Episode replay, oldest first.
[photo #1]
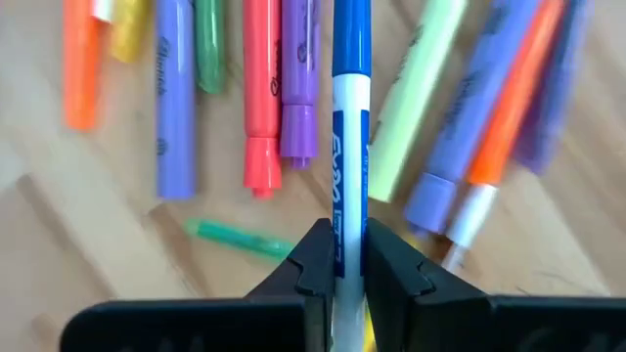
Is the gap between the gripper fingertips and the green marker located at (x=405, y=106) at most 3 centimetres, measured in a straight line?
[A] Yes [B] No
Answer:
[B] No
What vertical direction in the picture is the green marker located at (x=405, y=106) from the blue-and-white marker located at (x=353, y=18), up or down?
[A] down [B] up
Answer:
[A] down
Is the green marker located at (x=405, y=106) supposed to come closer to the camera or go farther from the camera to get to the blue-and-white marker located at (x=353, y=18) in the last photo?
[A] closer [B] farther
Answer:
[A] closer
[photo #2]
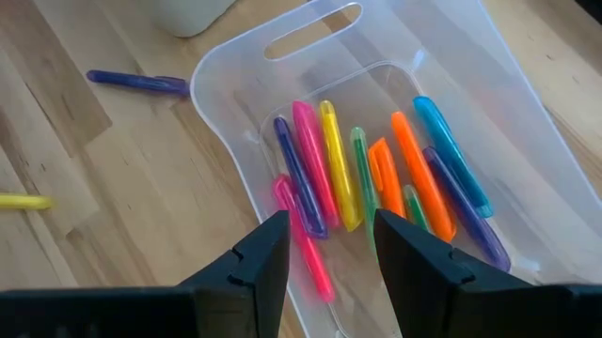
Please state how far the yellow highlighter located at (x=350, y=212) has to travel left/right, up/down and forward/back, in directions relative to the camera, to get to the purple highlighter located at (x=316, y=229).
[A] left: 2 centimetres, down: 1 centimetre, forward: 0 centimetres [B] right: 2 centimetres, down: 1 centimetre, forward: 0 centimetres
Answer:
[A] left: 2 centimetres, down: 1 centimetre, forward: 0 centimetres
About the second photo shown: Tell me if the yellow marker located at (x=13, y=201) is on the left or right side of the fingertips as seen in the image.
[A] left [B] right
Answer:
[A] left
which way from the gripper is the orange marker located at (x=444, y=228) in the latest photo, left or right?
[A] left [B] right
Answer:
[B] right
